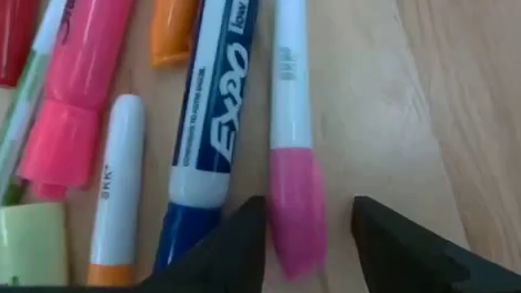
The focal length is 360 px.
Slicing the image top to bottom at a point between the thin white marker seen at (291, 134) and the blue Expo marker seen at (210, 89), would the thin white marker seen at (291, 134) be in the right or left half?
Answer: right
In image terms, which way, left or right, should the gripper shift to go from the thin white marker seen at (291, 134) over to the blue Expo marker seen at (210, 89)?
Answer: left
